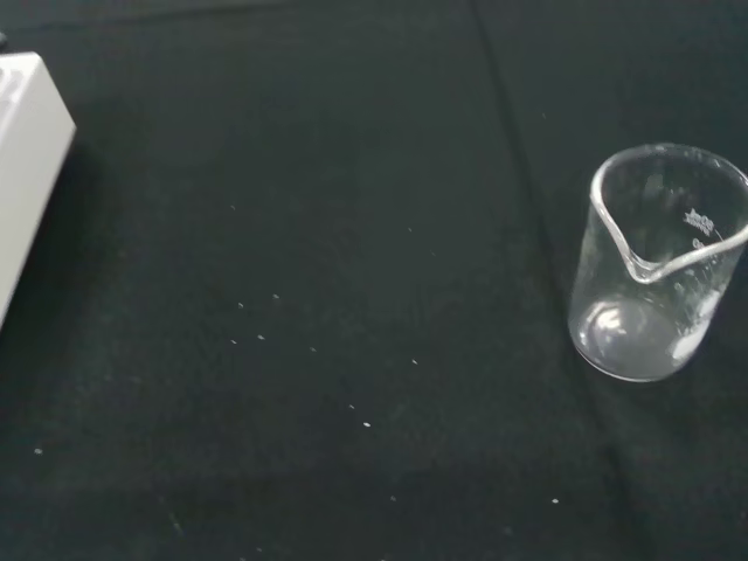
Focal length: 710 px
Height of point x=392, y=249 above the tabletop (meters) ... 0.000
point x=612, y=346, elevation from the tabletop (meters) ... 0.019
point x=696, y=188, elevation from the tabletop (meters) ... 0.066
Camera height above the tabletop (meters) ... 0.243
